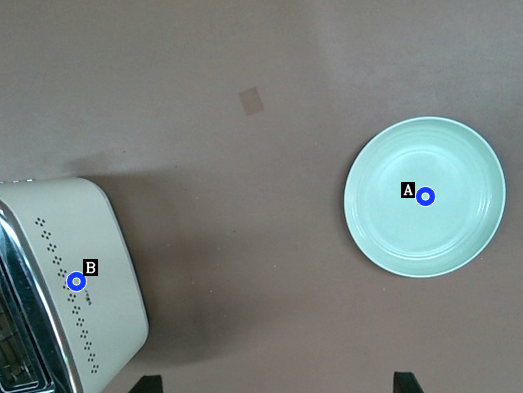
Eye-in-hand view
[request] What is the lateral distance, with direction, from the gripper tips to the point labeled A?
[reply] right by 16.3 centimeters
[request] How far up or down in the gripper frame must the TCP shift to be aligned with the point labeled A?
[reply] up by 8.2 centimeters
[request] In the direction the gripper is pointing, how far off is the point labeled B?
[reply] 23.0 centimeters
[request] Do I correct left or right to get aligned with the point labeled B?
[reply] left
